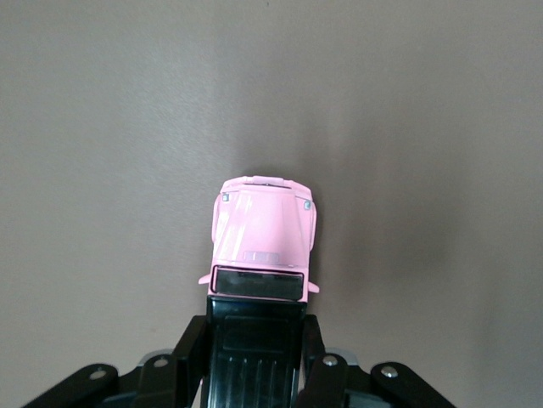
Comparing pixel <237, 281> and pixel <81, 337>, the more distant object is pixel <81, 337>.
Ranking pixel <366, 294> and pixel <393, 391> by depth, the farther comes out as pixel <366, 294>.
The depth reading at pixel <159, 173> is 188 mm.
